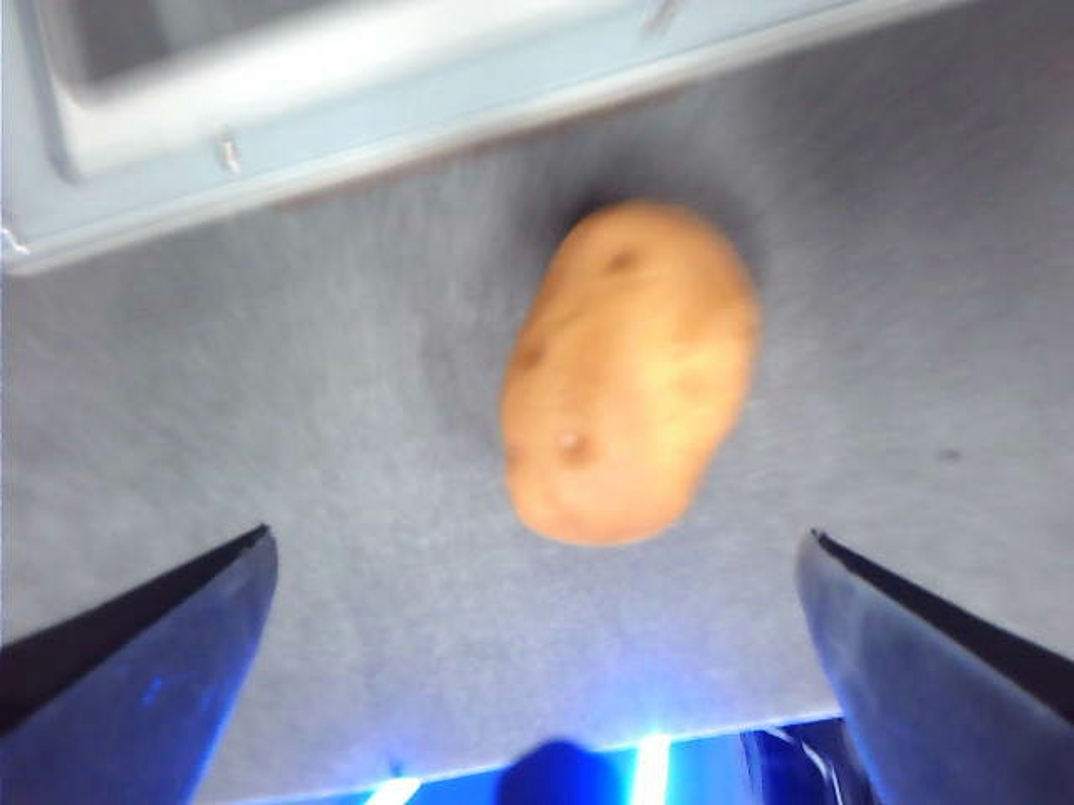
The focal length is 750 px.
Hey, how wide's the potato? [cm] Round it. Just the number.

6

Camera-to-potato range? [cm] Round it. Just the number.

19

